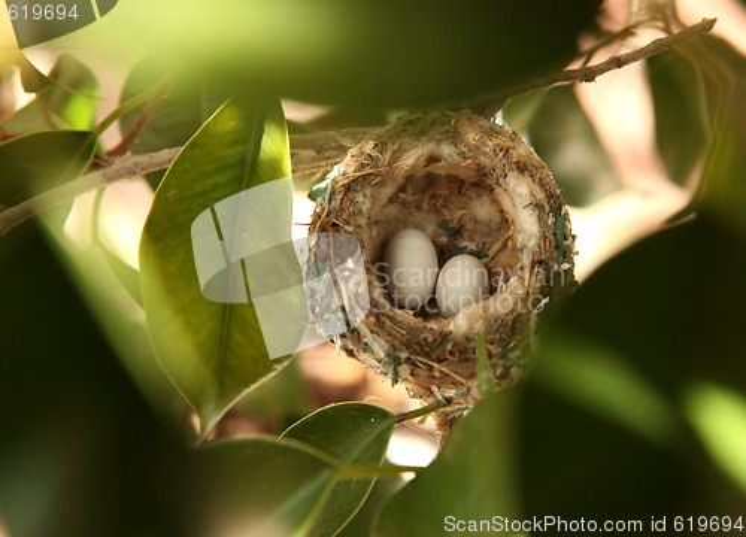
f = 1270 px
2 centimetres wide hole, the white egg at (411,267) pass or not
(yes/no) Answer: Yes.
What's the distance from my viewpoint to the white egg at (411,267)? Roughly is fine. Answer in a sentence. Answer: That's 21 centimetres.
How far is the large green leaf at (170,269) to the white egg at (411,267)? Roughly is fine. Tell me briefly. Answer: Approximately 6 centimetres.
